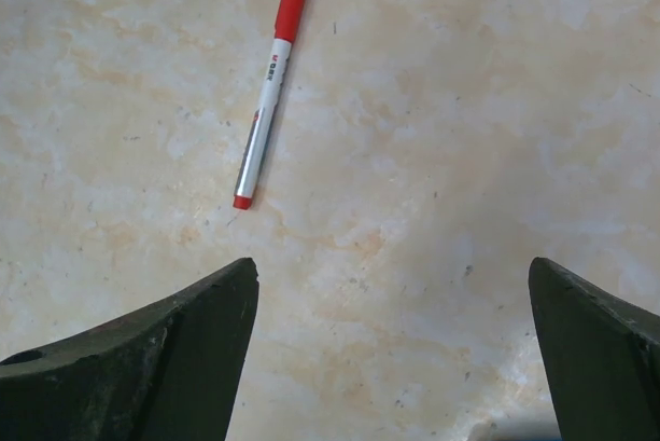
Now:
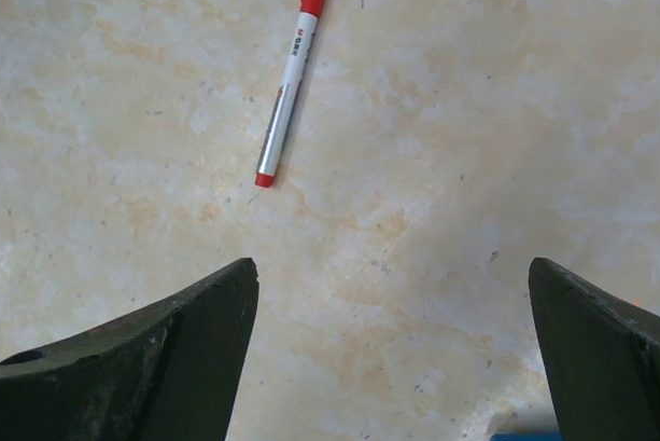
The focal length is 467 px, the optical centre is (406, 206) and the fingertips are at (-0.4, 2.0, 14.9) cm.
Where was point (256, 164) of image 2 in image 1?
[234, 187]
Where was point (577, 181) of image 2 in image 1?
[545, 196]
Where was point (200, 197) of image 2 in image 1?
[179, 221]
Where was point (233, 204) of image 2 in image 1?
[211, 226]
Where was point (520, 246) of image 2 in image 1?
[493, 260]
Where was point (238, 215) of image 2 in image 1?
[217, 237]
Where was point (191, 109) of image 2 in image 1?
[168, 134]
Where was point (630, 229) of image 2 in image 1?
[597, 240]
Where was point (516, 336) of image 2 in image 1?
[492, 348]
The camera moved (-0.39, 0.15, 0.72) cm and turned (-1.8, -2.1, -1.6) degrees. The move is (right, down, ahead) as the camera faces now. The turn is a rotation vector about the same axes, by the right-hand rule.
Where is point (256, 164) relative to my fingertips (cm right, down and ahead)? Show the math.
In image 1: (234, 187)
Lens distortion: small
Without the rotation = (234, 187) rotated by (1.8, 2.1, 1.6) degrees = (254, 168)
Shift in y = 168 − 164 = 4 px, too small to triangulate
Estimated depth ≈ 27.4 cm
Right of the camera = (x − centre x) × depth ÷ focal length = (256 − 406) × 27.4 ÷ 467 = -8.8 cm
Down from the camera = (y − centre y) × depth ÷ focal length = (164 − 206) × 27.4 ÷ 467 = -2.5 cm
From the fingertips = (right, down, depth) − fingertips = (-8.8, -2.5, 27.4) − (-0.4, 2.0, 14.9) = (-8.4, -4.5, 12.5) cm
Between the fingers? no
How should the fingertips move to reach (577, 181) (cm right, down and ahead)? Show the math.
In image 1: (545, 196)
Lens distortion: small
Without the rotation = (545, 196) rotated by (1.8, 2.1, 1.6) degrees = (564, 185)
Shift in x = 564 − 577 = -13 px
Pixels from centre = 564 − 406 = 158 px
Depth = (focal length × move right − pixels from centre × move ahead) ÷ shift = (467 × (-0.39) − 158 × 0.72) ÷ (-13) = (-182.13 − 113.76) ÷ (-13) = -295.89 ÷ (-13) = 22.8 cm
Right of the camera = (x − centre x) × depth ÷ focal length = (577 − 406) × 22.8 ÷ 467 = 8.3 cm
Down from the camera = (y − centre y) × depth ÷ focal length = (181 − 206) × 22.8 ÷ 467 = -1.2 cm
From the fingertips = (right, down, depth) − fingertips = (8.3, -1.2, 22.8) − (-0.4, 2.0, 14.9) = (8.7, -3.2, 7.9) cm
Between the fingers? no
